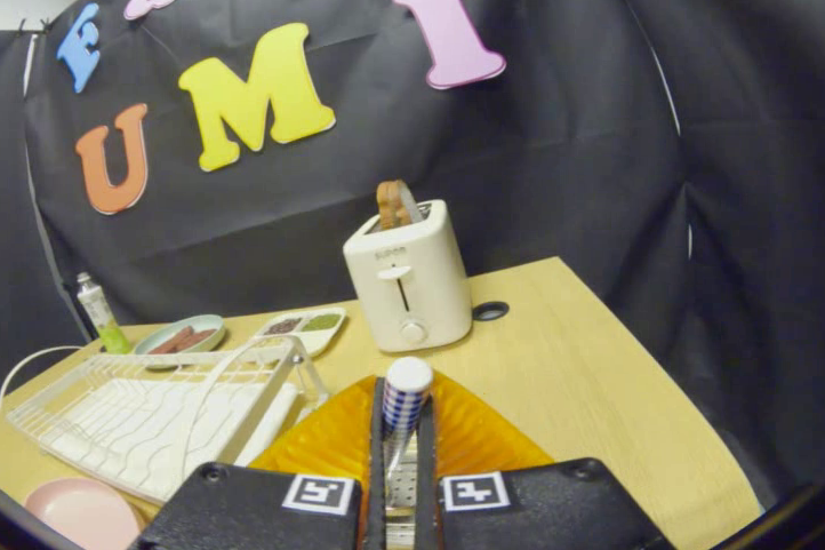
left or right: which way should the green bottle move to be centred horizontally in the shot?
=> Right
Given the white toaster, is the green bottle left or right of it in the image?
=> Left
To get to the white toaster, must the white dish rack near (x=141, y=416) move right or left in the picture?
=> Right
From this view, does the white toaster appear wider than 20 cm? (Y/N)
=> N
